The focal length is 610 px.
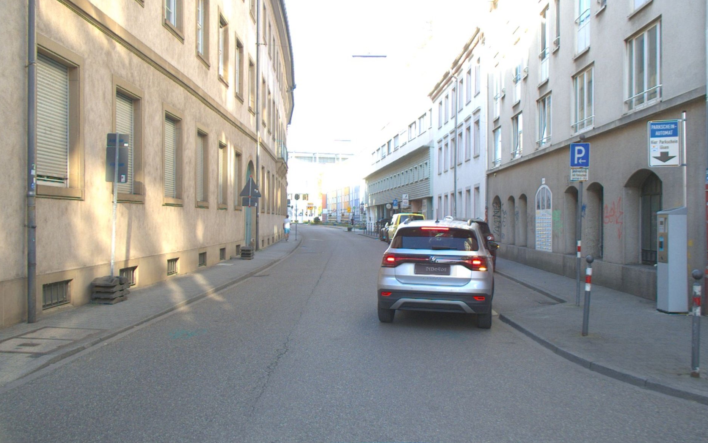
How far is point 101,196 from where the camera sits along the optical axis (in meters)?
11.6

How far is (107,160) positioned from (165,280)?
3.70 m

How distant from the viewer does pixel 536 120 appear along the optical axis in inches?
786

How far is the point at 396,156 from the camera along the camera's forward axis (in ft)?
192

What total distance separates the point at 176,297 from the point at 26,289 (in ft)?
9.85

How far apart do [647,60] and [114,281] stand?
11.2 m

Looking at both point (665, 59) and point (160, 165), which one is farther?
point (160, 165)

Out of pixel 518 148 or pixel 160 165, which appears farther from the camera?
pixel 518 148

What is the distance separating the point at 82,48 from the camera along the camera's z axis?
10.5m

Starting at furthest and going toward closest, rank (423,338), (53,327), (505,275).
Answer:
(505,275) > (53,327) > (423,338)

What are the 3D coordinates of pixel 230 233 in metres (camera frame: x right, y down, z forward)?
(-4.62, 0.42, 22.97)

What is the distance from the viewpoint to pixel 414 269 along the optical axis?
8.84 metres

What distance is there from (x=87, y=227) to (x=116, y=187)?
103cm

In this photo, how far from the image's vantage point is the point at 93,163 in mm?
11293

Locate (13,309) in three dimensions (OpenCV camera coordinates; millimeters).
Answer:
(-4846, 1197, 8807)

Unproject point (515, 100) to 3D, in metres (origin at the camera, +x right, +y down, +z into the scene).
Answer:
(6.11, -4.36, 23.03)

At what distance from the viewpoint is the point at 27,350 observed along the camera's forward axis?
280 inches

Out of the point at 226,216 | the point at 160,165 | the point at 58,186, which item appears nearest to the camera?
the point at 58,186

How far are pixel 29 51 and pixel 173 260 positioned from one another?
25.9 ft

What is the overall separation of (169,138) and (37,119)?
6.58m

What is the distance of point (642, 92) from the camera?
40.3 feet

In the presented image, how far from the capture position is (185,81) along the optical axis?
656 inches

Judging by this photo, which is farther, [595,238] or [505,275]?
[505,275]
